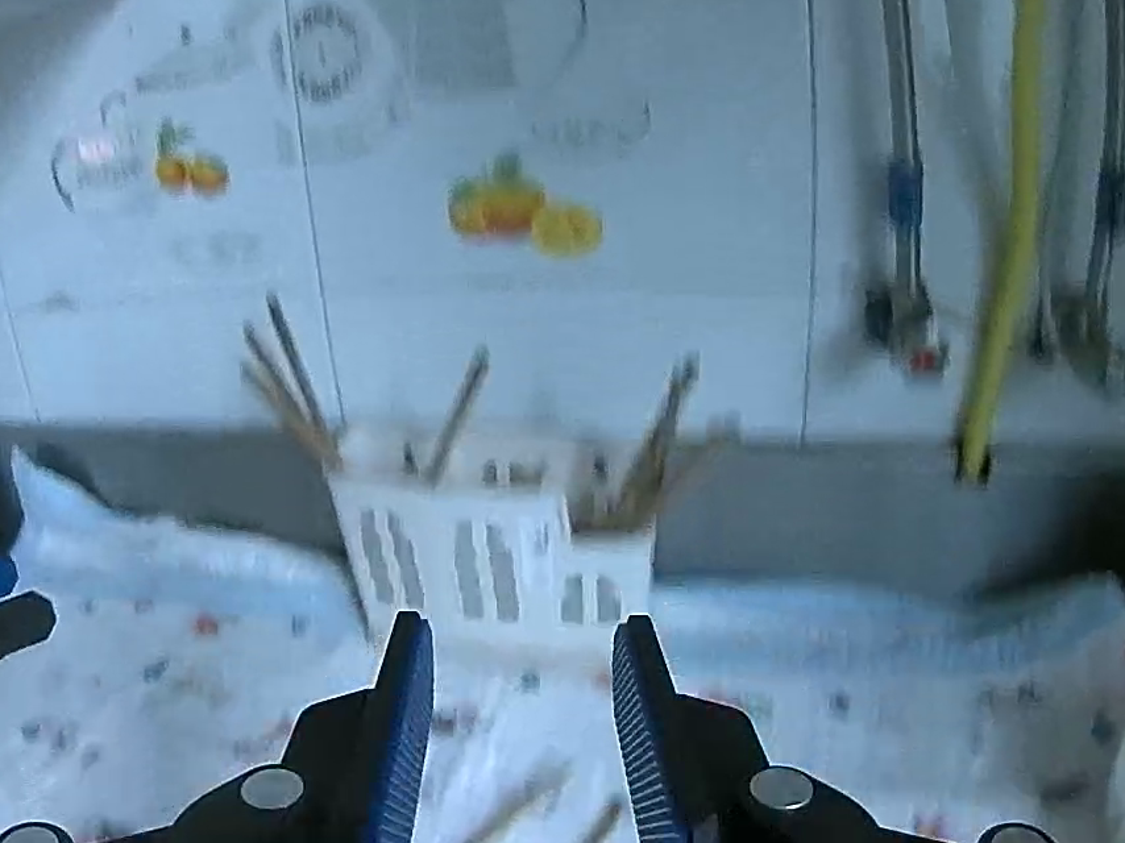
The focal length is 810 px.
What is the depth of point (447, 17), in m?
0.456
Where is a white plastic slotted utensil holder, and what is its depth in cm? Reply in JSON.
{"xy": [484, 552], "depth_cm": 47.0}
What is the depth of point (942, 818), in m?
0.356
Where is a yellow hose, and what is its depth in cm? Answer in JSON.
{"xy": [1017, 166], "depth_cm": 38.3}
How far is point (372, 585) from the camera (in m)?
0.514
